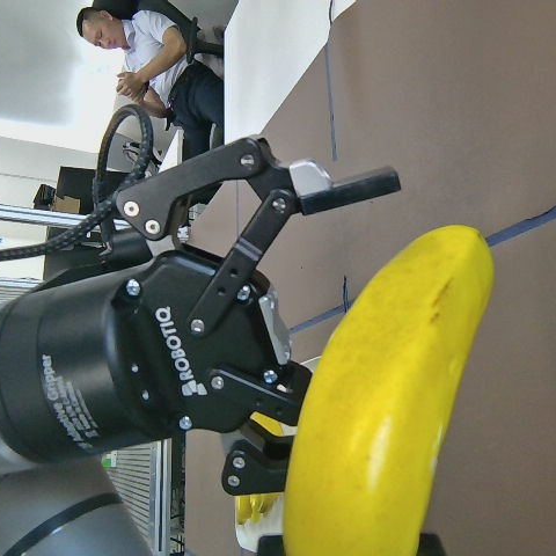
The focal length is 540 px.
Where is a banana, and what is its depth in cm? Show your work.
Position in the image: (379, 402)
Opposite edges: (315, 373), (450, 411)
Size in pixels = √((450 - 315)² + (411 - 373)²) = 140 px
Physical size ≈ 3.7 cm
Depth = focal length · physical size / size in pixels = 540 · 3.7 / 140 = 14.3 cm
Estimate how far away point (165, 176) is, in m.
0.21
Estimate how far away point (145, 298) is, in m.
0.23
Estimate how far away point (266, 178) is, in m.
0.21
